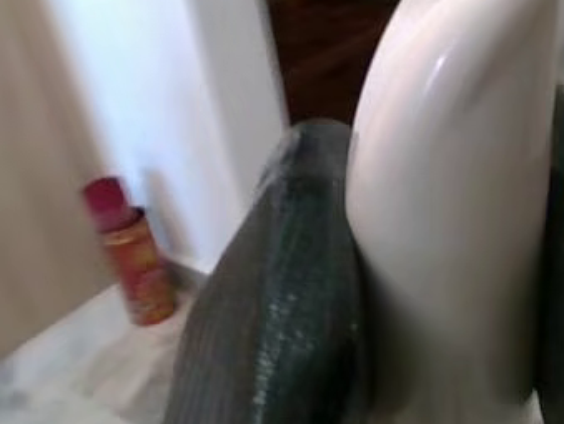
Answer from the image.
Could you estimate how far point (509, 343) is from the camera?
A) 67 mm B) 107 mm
A) 67 mm

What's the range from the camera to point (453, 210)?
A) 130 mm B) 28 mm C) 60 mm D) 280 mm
C) 60 mm

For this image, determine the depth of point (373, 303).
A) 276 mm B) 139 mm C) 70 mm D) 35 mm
C) 70 mm

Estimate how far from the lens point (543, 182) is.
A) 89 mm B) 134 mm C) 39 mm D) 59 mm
D) 59 mm

